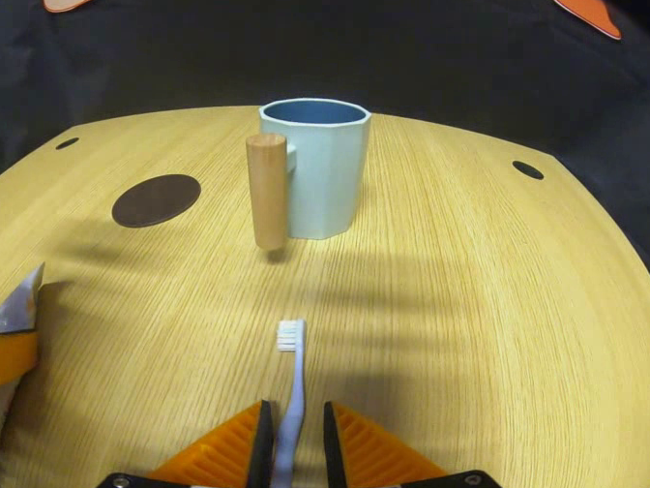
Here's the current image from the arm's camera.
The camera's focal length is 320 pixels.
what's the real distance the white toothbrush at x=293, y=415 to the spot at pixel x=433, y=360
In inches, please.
about 3.3 inches
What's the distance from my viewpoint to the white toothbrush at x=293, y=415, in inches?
about 4.9 inches
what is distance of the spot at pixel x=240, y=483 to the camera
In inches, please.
about 2.6 inches
